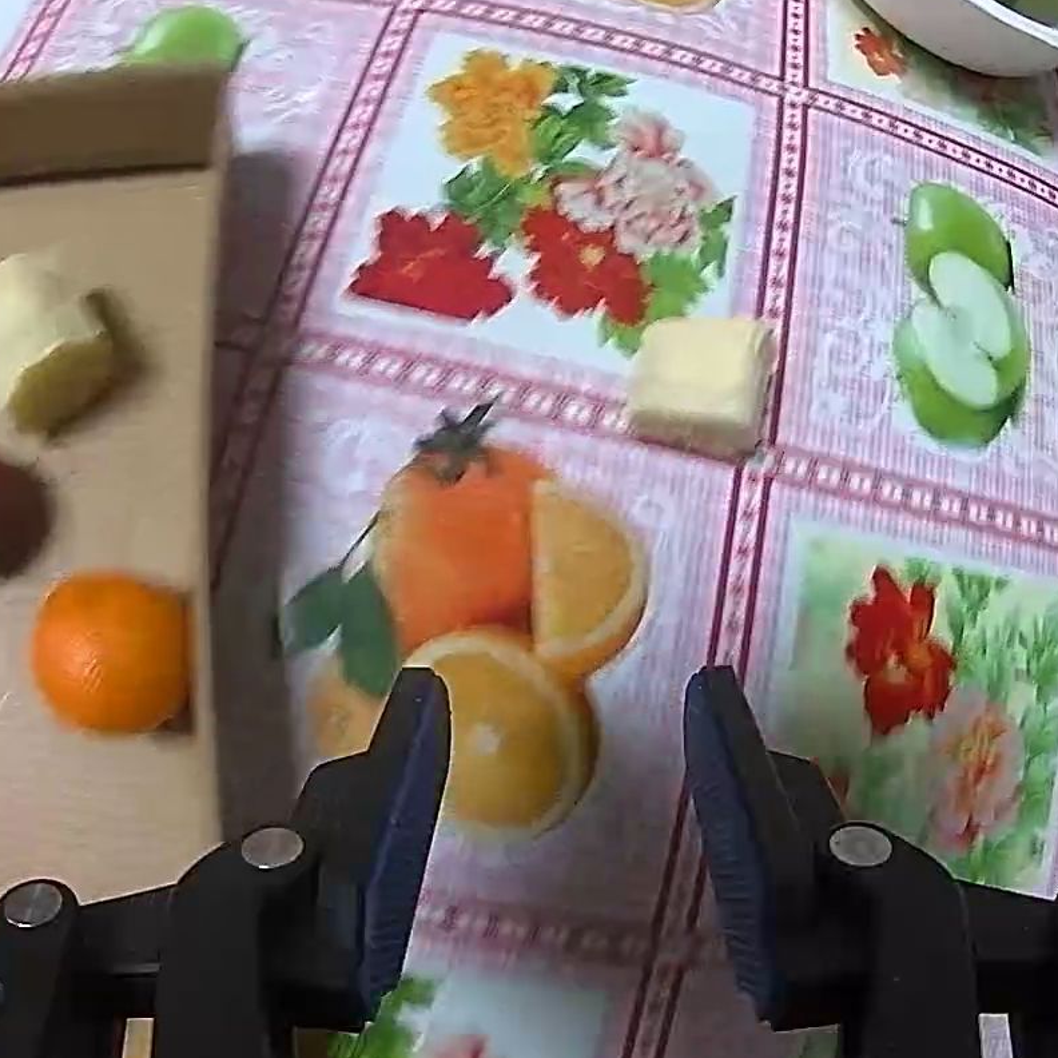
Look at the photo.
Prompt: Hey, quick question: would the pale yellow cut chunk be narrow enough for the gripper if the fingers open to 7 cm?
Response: yes

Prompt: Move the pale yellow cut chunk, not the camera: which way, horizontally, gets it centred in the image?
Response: left

